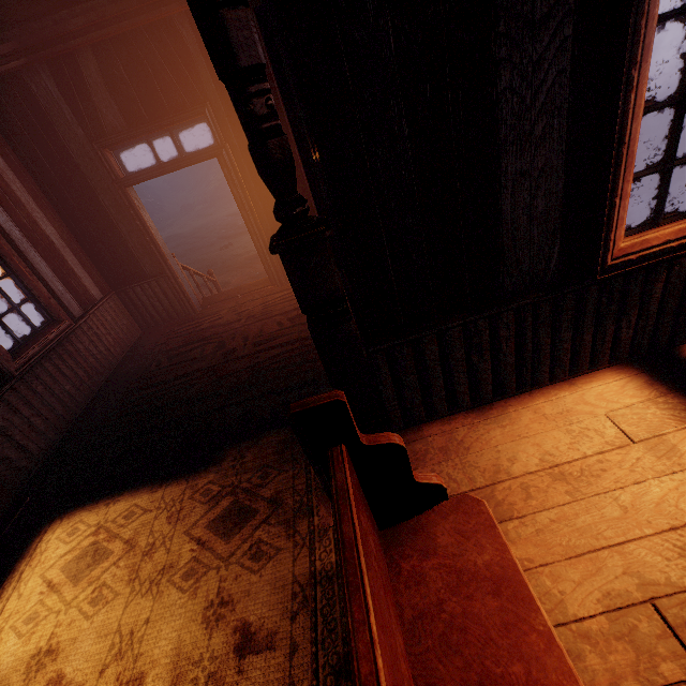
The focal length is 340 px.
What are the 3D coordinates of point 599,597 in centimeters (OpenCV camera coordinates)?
(121, 120, 161)

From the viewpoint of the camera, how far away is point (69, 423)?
13.9 feet

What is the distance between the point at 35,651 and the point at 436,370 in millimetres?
3079

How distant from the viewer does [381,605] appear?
3.37 feet

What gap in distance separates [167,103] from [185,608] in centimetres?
571

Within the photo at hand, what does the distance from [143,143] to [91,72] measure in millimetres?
61561

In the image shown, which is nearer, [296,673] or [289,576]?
[296,673]

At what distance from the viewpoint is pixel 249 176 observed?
17.3 ft

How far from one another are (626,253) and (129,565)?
153 inches

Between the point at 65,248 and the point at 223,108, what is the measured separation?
3.11m

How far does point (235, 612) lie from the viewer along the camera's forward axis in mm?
1964

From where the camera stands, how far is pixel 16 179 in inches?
183

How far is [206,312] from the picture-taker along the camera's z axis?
6129 mm

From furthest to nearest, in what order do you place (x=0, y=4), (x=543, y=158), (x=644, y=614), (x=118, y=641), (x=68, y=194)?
(x=68, y=194)
(x=0, y=4)
(x=118, y=641)
(x=543, y=158)
(x=644, y=614)

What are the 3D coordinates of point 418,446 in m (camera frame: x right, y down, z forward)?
(0.57, 0.78, 2.58)

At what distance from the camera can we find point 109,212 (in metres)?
5.27

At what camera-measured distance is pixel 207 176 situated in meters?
32.8

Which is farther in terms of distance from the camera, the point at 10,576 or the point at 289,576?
the point at 10,576

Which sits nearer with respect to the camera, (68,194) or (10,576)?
(10,576)

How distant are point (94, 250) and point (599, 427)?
6869 millimetres

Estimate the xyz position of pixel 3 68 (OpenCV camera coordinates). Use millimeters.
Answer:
(-4184, -3391, 4230)

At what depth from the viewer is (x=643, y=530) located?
1774 mm

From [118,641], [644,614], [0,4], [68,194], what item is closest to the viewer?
[644,614]
